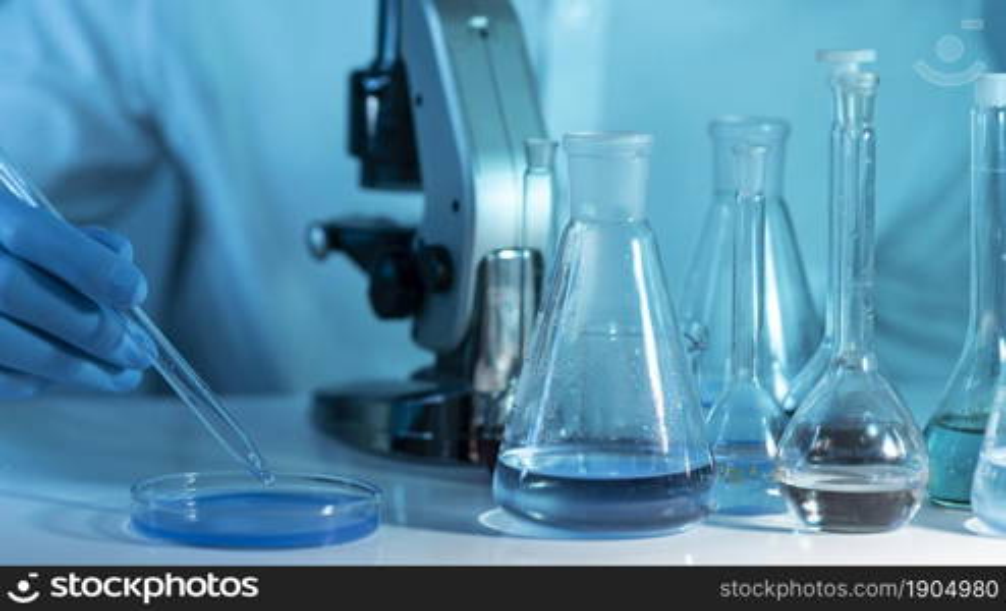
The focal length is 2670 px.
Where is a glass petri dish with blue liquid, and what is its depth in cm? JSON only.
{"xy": [255, 510], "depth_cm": 104.8}
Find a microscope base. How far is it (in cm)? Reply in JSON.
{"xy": [404, 420], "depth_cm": 119.5}
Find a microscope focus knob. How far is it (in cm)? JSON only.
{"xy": [396, 284], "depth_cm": 121.8}
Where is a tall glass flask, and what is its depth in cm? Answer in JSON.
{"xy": [852, 398], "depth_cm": 103.2}
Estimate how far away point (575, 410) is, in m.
1.022
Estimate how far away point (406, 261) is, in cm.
122.4
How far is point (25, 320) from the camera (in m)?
1.119
